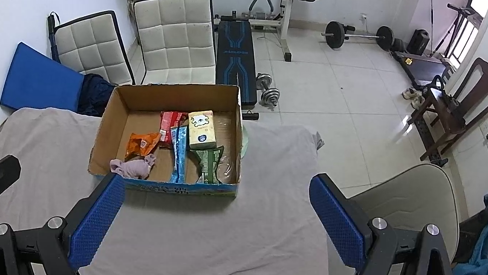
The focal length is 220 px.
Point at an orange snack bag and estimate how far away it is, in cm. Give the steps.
Pixel: (140, 145)
Opposite edges: (142, 134), (143, 156)
Span in the image = √((143 − 142)² + (156 − 134)²) = 22 px
Actual span ≈ 4.9 cm
Distance from the camera = focal length × actual span / span in the image = 220 × 4.9 / 22 = 49.0 cm
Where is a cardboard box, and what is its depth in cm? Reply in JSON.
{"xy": [134, 107], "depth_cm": 57.8}
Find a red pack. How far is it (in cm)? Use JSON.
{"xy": [170, 119], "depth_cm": 53.9}
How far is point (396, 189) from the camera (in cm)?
44.3
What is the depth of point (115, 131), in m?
0.512
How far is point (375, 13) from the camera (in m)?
1.656
